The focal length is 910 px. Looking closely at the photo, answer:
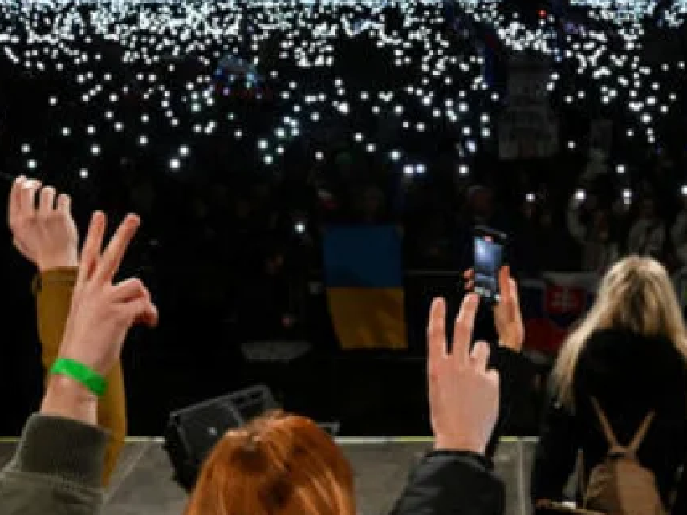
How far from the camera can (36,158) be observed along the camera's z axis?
14997mm

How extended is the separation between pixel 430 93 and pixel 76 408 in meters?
20.8

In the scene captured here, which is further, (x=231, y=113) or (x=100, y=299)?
(x=231, y=113)

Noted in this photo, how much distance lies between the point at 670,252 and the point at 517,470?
11.4 feet

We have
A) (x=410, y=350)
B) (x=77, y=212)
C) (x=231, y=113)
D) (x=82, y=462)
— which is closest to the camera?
(x=82, y=462)

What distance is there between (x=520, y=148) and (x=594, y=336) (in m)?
6.90

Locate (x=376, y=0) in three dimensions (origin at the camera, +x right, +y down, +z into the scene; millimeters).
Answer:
(2849, -19101, 70426)

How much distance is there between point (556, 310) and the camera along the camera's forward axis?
7.76m

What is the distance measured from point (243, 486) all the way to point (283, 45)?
33.1m

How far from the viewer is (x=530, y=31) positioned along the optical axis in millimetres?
33121

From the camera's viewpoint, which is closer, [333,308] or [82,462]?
[82,462]

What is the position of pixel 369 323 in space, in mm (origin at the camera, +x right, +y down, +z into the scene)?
(292, 652, 9011)

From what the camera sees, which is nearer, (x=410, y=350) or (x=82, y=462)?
(x=82, y=462)

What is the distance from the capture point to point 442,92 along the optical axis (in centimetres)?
2221

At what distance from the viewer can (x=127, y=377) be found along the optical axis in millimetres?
8585

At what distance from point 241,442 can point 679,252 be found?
694cm

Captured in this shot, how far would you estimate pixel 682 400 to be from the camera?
10.6 ft

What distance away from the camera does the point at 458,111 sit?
19.0 meters

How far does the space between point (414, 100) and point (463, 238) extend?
11395mm

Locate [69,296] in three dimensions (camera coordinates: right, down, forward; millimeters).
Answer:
(-590, 91, 2136)

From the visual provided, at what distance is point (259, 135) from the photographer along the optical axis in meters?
16.6

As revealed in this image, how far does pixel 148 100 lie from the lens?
72.4 feet

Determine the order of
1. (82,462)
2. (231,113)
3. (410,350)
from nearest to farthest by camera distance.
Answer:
(82,462), (410,350), (231,113)
